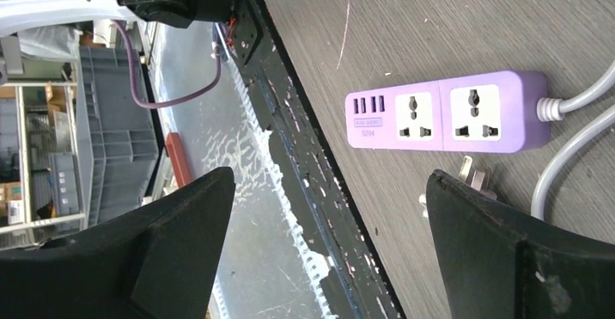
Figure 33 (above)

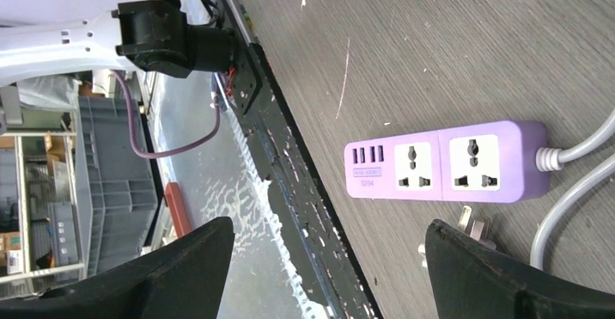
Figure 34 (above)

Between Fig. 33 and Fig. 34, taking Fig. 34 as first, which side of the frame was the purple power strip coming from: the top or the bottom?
The bottom
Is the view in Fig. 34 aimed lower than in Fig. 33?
No
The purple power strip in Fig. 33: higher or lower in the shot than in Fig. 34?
Higher
